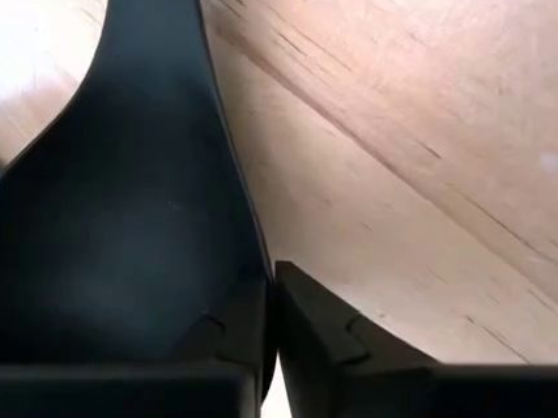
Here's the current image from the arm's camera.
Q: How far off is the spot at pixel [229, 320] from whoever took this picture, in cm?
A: 7.2 cm
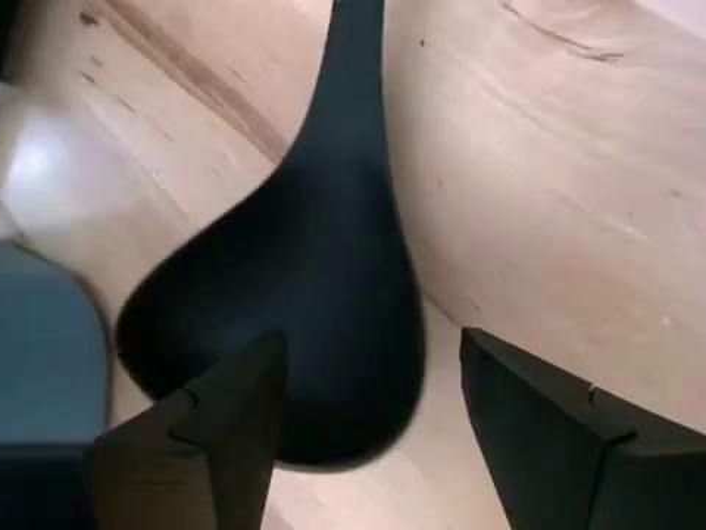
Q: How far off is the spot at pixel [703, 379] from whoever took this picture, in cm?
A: 11.0 cm
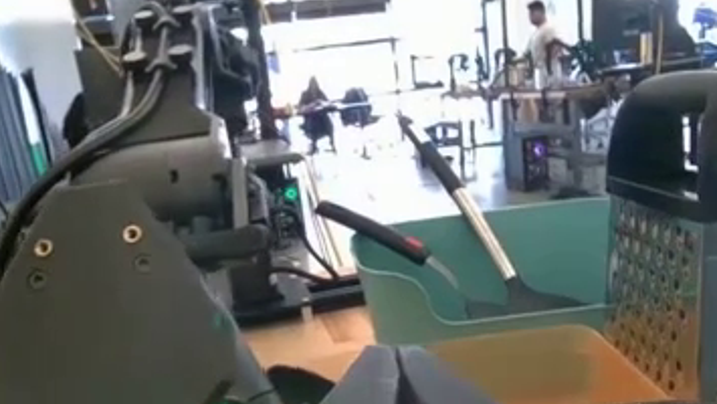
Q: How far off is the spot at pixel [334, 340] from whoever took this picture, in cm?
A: 68.4 cm
